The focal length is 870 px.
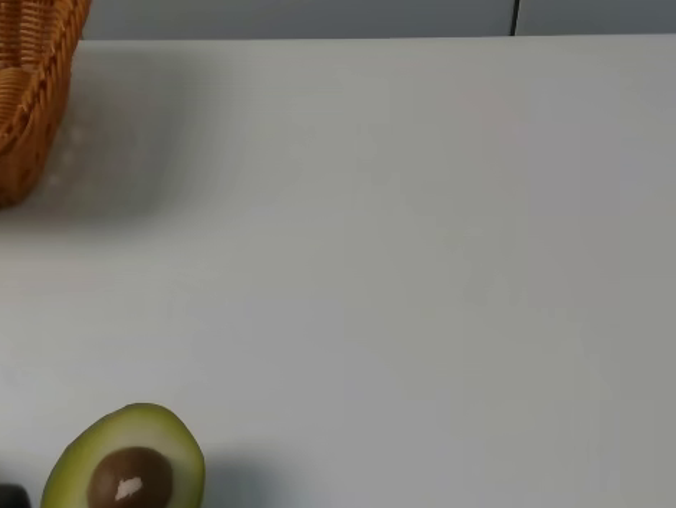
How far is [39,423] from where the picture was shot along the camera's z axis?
0.439 metres

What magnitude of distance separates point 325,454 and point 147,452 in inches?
3.59

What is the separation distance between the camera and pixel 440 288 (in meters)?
0.498

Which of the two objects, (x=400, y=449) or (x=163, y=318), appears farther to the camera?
(x=163, y=318)

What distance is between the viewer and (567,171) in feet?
1.851

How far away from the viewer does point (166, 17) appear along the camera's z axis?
2.523 ft

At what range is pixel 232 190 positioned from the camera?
0.554 meters

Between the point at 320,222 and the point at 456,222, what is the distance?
83mm

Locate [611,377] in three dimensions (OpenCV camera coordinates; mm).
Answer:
(143, 65, 455)

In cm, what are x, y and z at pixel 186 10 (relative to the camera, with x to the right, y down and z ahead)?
(-13.0, -20.7, 76.4)

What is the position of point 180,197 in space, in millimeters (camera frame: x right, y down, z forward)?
(-98, -35, 549)

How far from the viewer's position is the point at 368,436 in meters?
0.432

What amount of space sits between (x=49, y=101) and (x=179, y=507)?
0.888 feet

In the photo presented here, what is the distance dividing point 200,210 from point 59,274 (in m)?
0.091

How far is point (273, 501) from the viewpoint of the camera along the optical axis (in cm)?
40.9

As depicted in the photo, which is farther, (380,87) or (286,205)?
(380,87)

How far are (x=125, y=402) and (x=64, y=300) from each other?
0.269 ft

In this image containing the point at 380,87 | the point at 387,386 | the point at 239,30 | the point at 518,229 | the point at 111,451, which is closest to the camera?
the point at 111,451

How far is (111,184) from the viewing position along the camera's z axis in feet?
1.828

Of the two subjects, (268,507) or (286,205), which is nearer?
(268,507)

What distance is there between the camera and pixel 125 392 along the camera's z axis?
45.1cm

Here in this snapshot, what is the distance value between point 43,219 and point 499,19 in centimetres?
42.4

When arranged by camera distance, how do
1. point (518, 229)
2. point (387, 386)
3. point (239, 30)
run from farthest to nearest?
point (239, 30), point (518, 229), point (387, 386)
